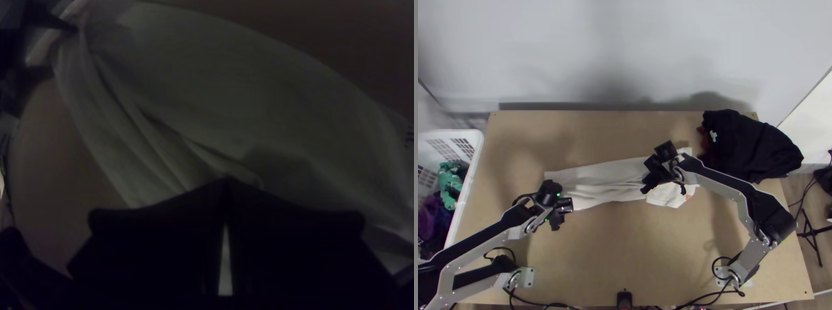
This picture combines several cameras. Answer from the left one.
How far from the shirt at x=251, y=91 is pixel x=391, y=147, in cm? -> 10.9 cm
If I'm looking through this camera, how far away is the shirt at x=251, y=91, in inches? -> 5.0 in
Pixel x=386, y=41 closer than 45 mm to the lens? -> no
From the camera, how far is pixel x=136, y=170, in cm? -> 14.3 cm
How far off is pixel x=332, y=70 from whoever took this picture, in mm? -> 122 mm
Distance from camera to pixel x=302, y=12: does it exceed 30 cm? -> no
